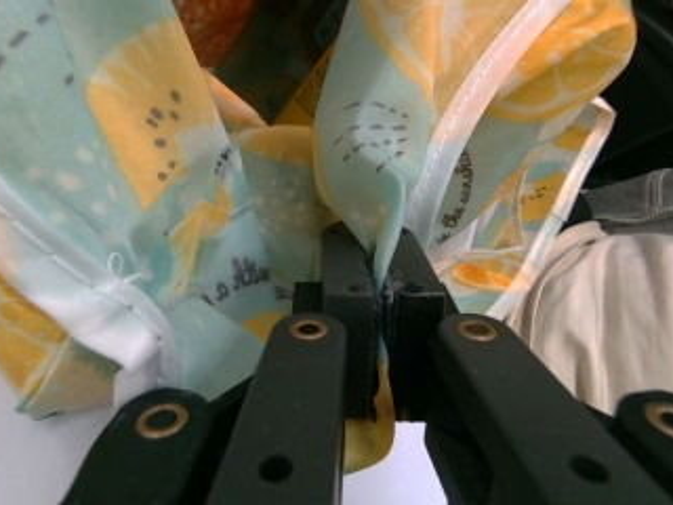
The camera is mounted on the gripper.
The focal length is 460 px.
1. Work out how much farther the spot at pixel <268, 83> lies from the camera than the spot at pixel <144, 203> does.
9.8 cm.
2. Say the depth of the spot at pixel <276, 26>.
20.9 cm.
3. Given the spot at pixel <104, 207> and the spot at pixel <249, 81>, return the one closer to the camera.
The spot at pixel <104, 207>.
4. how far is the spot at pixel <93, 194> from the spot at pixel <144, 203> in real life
1.1 cm.
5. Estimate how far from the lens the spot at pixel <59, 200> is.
7.4 cm.
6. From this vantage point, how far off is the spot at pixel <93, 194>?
8.6 cm.
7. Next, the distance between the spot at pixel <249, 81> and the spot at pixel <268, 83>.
0.9 cm.
